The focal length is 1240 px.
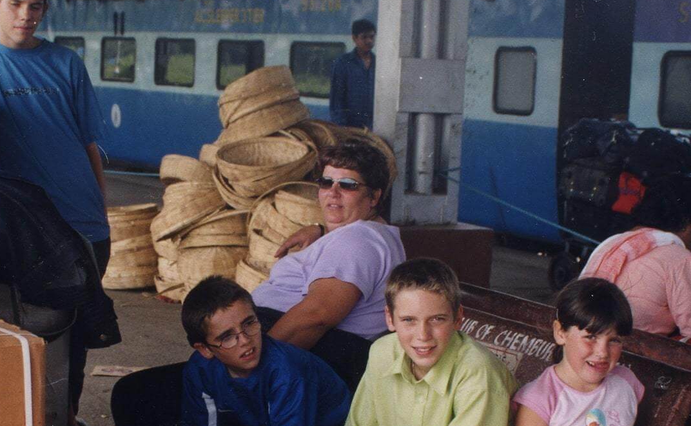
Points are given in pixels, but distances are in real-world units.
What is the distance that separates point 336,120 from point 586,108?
79.4 inches

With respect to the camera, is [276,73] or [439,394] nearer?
[439,394]

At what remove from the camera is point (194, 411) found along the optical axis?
361 centimetres

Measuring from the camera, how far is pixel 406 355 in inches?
126

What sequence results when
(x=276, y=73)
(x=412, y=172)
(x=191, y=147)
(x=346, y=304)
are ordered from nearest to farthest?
(x=346, y=304), (x=412, y=172), (x=276, y=73), (x=191, y=147)

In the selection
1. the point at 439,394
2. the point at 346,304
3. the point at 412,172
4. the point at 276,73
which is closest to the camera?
the point at 439,394

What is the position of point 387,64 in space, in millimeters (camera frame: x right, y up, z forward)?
(215, 759, 6419)

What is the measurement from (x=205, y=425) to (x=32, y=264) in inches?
29.2

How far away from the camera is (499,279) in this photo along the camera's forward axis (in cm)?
940

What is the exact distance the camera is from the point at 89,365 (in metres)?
6.29

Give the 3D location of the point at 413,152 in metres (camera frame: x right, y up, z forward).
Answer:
(0.35, 0.32, 6.55)

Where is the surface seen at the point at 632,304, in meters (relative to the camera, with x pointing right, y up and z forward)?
(0.94, -0.30, 4.15)

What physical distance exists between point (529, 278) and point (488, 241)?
3060mm

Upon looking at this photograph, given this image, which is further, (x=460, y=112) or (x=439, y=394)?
(x=460, y=112)

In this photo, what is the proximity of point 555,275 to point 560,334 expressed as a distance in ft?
19.6

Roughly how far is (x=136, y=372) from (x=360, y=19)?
7905mm

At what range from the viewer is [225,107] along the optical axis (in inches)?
312

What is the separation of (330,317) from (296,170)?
3625 mm

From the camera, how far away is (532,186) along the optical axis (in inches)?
406

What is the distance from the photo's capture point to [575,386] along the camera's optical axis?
10.1 feet

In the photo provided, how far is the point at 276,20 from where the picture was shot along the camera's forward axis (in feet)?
42.0

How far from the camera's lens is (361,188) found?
13.4 ft

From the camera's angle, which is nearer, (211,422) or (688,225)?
(211,422)
